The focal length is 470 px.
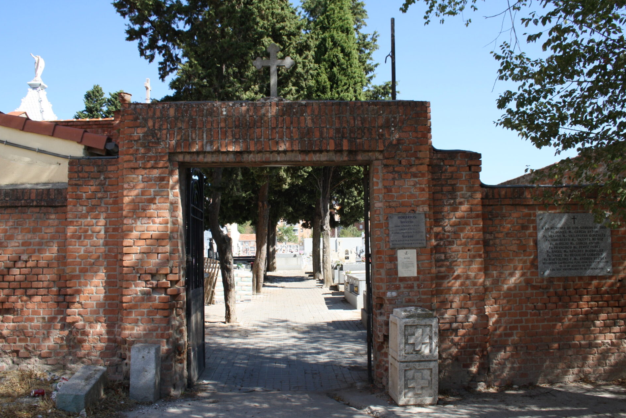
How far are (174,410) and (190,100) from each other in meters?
8.31

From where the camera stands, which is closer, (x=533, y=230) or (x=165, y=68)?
(x=533, y=230)

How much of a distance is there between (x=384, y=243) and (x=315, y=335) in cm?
551

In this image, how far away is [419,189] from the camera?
589 centimetres

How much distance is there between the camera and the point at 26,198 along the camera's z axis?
603 cm

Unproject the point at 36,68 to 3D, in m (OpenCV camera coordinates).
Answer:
(-8.68, -4.41, 14.86)

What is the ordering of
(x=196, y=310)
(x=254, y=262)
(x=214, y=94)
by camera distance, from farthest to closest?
(x=254, y=262), (x=214, y=94), (x=196, y=310)

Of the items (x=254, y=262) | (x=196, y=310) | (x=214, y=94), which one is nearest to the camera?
(x=196, y=310)

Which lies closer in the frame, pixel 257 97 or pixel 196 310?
pixel 196 310

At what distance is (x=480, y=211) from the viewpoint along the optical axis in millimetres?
6064

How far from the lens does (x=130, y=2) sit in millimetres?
12151

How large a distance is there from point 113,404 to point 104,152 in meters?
3.25

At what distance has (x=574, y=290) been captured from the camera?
248 inches

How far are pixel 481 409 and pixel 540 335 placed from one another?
5.05 feet

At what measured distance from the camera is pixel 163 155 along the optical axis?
19.1 ft

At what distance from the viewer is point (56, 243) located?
19.8 feet

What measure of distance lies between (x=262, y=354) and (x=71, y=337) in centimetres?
368

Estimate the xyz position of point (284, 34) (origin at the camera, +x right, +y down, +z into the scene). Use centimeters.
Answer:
(-78, -483, 1311)

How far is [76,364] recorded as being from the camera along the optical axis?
19.4ft

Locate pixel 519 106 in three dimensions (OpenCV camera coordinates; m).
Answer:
(2.61, -1.29, 5.98)

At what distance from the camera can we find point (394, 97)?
35.2ft

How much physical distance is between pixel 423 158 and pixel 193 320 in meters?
3.77

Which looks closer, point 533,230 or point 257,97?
point 533,230
